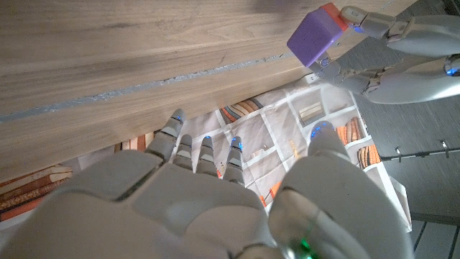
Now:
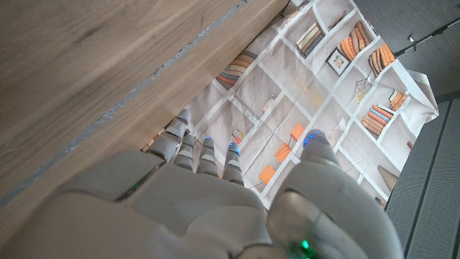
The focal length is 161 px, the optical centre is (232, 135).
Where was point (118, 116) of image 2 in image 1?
[113, 102]
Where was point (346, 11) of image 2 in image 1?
[347, 104]
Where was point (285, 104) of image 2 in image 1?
[274, 159]
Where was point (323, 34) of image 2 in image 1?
[324, 114]
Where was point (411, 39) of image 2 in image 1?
[398, 151]
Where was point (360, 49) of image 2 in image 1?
[352, 140]
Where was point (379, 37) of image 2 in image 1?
[370, 136]
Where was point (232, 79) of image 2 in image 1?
[234, 116]
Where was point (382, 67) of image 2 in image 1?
[368, 163]
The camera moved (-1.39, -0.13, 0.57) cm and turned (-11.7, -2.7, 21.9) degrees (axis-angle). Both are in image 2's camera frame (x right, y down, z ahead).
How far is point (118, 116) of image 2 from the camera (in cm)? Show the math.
In image 1: (113, 102)
Lens distortion: small
Corrected for the turn = (113, 102) rotated by (11.7, 2.7, -21.9) degrees = (111, 115)
Parallax in x = 111 − 118 = -7 px, too small to triangulate
Estimated depth ≈ 27.0 cm
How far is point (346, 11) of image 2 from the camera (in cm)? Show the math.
In image 1: (347, 104)
Lens distortion: small, but non-square pixels can throw off triangulation
Estimated depth ≈ 70.8 cm
